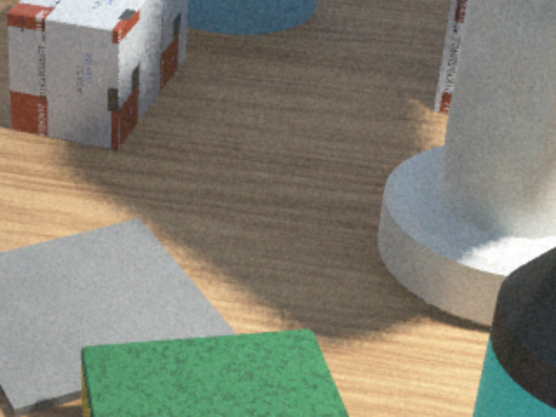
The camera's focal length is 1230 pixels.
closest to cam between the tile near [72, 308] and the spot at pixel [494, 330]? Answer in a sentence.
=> Depth-wise, of the tile near [72, 308] and the spot at pixel [494, 330], the nearer is the spot at pixel [494, 330].
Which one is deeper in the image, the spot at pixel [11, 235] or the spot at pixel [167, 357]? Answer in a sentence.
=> As for the spot at pixel [167, 357] and the spot at pixel [11, 235], the farther away is the spot at pixel [11, 235].
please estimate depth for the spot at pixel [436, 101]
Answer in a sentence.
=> The camera's distance to the spot at pixel [436, 101] comes out to 729 mm.
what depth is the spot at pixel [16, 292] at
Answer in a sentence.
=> The range from the camera to the spot at pixel [16, 292] is 549 mm.
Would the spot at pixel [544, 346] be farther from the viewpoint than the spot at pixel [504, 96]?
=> no
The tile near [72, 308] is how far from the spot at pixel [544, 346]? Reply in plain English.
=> Straight-line distance, the spot at pixel [544, 346] to the tile near [72, 308]: 229 mm.
